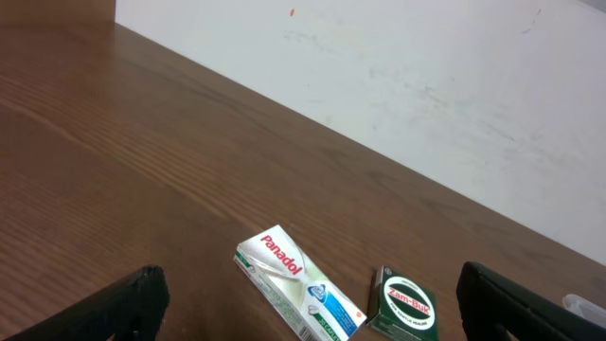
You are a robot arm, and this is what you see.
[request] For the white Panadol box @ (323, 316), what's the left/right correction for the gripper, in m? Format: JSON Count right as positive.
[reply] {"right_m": 0.015}
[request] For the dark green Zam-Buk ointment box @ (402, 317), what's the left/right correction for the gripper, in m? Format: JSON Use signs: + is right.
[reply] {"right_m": 0.090}
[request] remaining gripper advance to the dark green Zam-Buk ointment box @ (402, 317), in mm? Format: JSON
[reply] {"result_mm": 122}
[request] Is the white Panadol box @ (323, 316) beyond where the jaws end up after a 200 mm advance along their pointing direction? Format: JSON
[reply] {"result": false}
